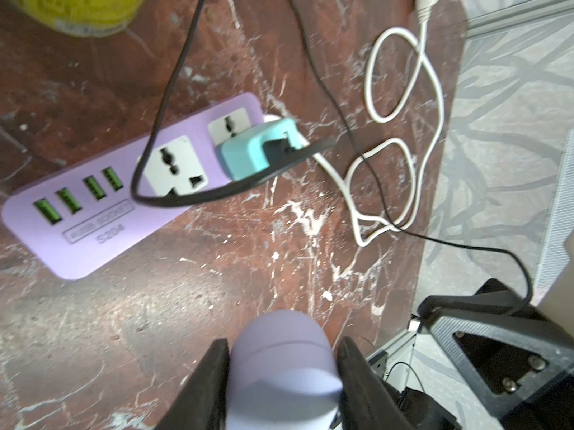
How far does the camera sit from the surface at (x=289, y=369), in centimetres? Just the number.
7.1
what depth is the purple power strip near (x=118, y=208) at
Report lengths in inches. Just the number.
5.4
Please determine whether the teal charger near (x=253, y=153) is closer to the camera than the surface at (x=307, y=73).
yes
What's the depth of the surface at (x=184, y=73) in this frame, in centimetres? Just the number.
17.5
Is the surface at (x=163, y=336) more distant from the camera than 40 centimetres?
no
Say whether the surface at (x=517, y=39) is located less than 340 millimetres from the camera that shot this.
no
